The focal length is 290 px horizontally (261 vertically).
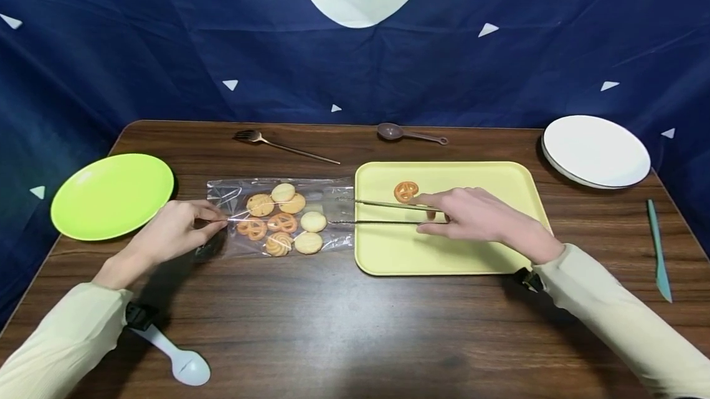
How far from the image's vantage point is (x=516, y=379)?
0.352m

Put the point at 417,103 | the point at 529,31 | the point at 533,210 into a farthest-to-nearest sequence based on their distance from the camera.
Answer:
the point at 417,103, the point at 533,210, the point at 529,31

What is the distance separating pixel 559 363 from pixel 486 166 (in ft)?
1.120

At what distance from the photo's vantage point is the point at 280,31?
1.306ft

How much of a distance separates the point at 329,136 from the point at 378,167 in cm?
12.8

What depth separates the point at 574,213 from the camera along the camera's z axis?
1.545 feet

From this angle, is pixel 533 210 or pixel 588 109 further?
pixel 588 109

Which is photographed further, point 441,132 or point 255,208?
point 441,132

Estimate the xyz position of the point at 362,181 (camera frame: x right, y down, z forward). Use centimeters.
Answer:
(1.3, -3.4, 50.4)

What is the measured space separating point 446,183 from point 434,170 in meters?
0.037

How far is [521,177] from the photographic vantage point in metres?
0.498

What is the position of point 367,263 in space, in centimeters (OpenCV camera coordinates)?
(1.8, 10.3, 42.8)

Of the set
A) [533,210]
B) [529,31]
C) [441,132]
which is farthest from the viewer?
[441,132]

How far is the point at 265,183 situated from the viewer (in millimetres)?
506

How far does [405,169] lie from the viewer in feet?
1.711

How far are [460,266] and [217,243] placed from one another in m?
0.366

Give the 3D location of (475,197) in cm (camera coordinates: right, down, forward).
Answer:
(14.6, -0.2, 34.7)

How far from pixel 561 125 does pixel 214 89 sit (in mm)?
624

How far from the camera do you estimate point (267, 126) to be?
0.592 meters

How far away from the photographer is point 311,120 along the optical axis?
579 millimetres

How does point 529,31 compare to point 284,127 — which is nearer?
point 529,31

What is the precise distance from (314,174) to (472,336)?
368 millimetres

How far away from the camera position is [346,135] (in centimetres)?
57.1
